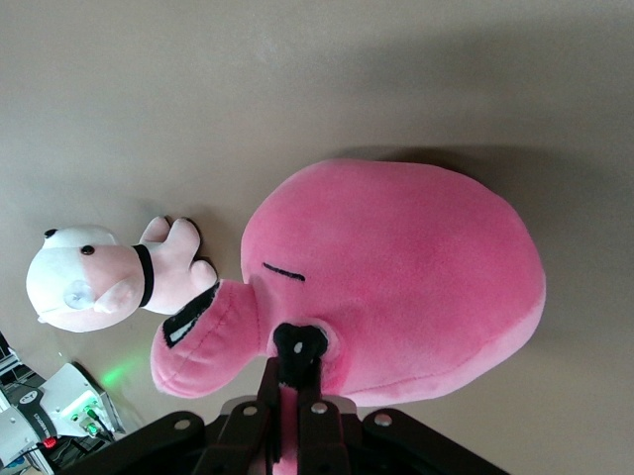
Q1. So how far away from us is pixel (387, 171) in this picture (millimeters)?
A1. 231 millimeters

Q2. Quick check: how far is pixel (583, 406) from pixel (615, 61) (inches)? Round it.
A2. 10 inches

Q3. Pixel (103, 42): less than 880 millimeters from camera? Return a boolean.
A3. true

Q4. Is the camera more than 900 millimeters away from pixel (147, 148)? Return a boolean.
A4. false

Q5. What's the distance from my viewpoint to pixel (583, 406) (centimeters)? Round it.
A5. 30 centimeters

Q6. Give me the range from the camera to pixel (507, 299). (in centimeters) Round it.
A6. 18 centimeters

